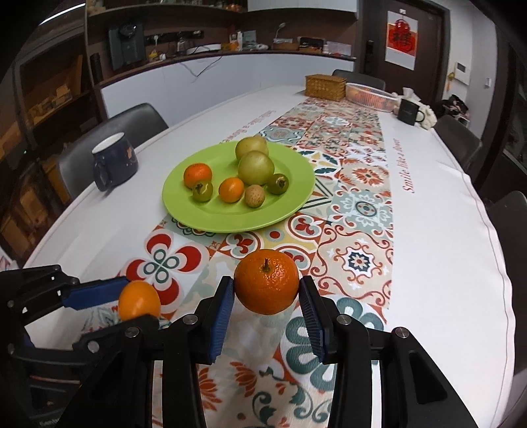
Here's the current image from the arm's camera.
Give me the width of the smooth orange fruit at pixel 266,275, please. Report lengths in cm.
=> roughly 3.9 centimetres
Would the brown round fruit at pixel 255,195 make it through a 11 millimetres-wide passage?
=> nope
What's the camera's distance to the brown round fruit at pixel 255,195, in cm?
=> Close to 24.1 centimetres.
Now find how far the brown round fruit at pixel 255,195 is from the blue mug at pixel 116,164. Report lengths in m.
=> Looks like 0.284 metres.
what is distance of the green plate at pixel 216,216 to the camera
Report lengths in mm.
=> Approximately 234 millimetres.
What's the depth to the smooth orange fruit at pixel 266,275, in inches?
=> Estimated at 4.4 inches.
